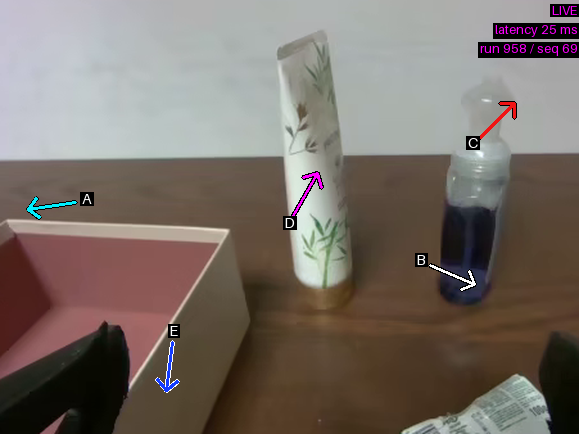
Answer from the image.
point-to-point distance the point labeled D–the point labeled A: 457 mm
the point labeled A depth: 570 mm
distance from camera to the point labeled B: 319 mm
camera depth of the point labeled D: 279 mm
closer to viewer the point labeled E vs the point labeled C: The point labeled E
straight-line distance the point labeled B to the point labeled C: 324 mm
